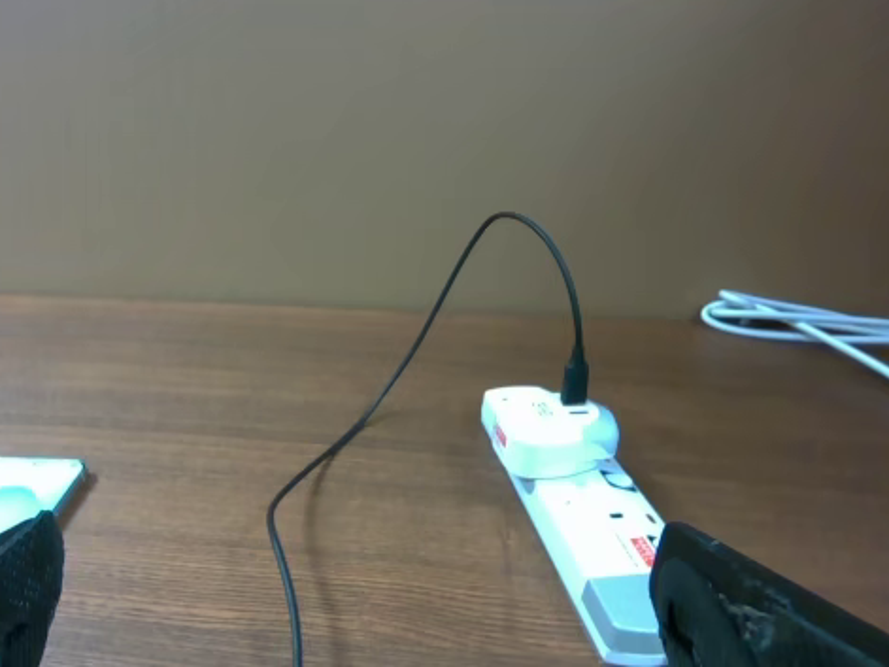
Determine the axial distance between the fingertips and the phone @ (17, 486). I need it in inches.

8.8

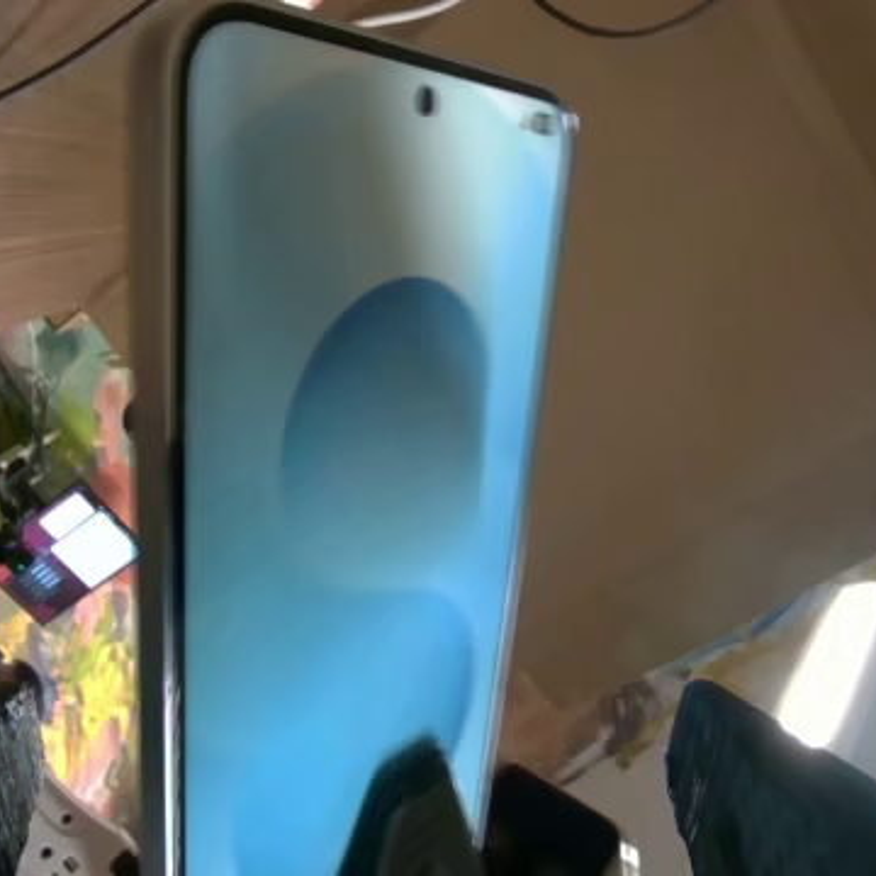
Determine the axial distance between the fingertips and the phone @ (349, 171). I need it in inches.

0.8

